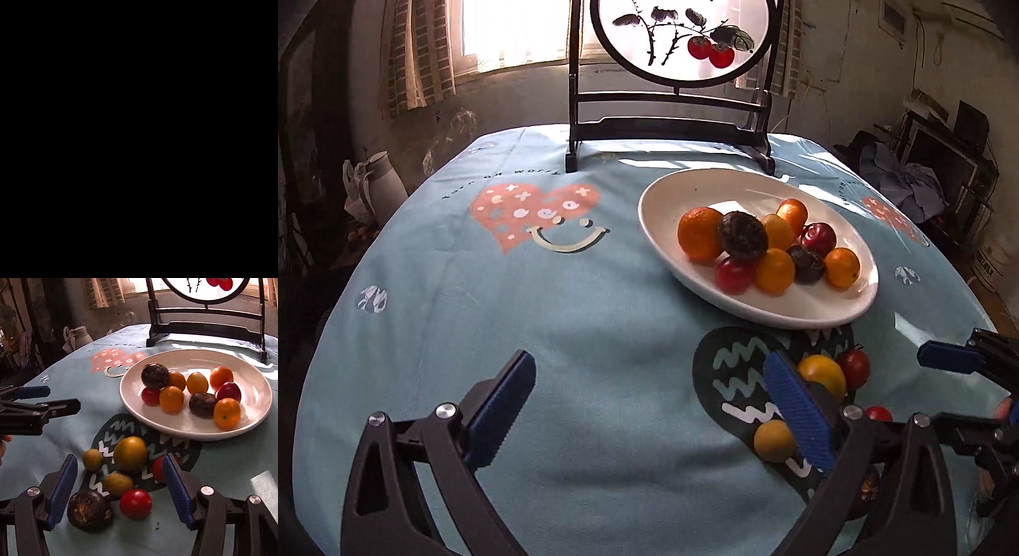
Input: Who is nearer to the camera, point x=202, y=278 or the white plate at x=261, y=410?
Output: white plate at x=261, y=410
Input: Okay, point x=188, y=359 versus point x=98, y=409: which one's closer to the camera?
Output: point x=98, y=409
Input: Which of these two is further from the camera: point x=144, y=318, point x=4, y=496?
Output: point x=144, y=318
